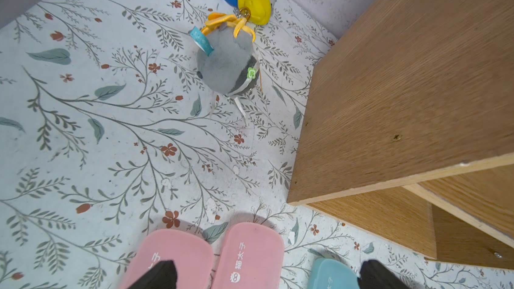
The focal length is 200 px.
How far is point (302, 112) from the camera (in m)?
0.35
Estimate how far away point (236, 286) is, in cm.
21.6
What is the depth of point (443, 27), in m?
0.16
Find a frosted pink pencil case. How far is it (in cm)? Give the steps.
Pixel: (246, 284)
Opposite edges: (214, 279), (278, 288)
Apparent size = √((278 - 214)² + (288 - 279)²) = 65 px
Actual size ≈ 7.3 cm
Distance = focal length · actual size / apparent size = 200 · 7.3 / 65 = 22.5 cm
